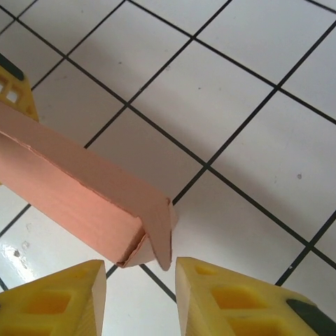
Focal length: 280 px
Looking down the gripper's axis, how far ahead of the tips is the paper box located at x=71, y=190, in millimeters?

51 millimeters

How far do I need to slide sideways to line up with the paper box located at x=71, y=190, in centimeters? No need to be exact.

3 centimeters left

